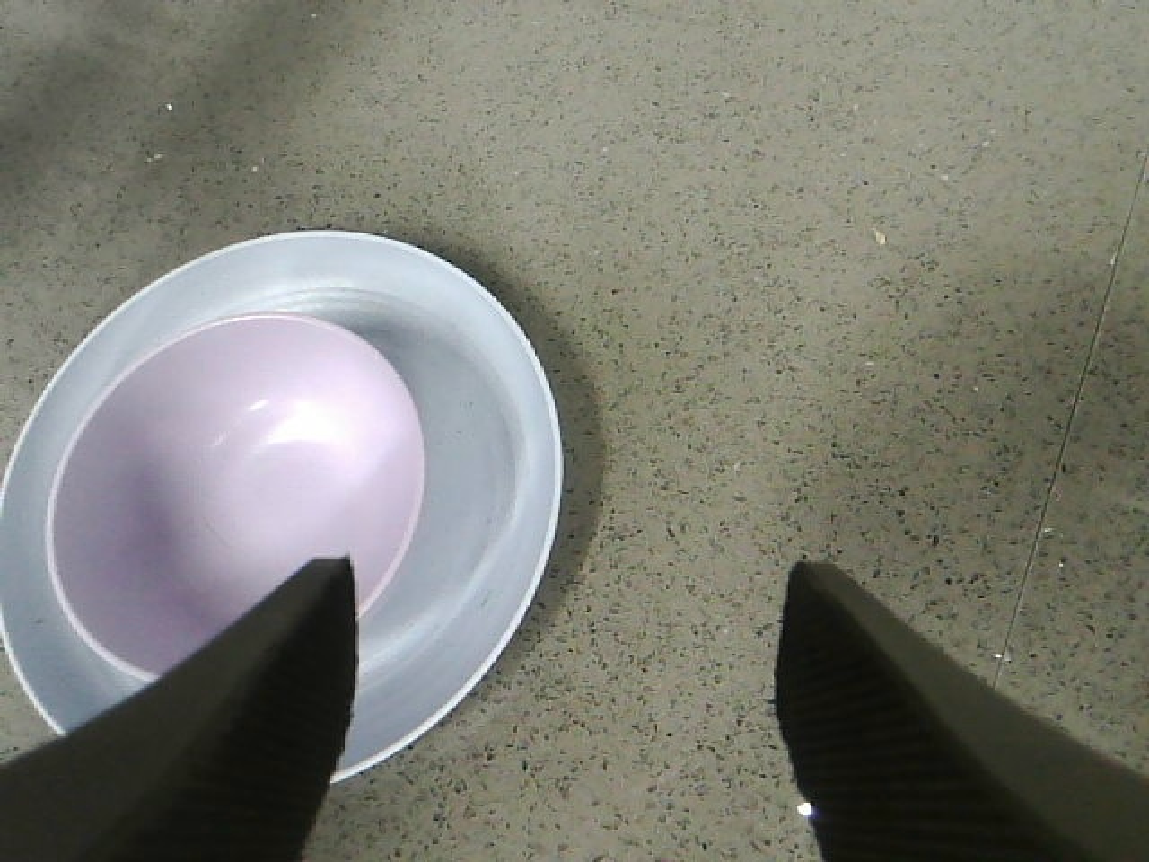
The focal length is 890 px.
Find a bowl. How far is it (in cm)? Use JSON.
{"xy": [254, 448], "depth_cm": 36.8}
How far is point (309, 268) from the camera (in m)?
0.390
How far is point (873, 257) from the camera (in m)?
0.384
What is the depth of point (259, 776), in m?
0.084
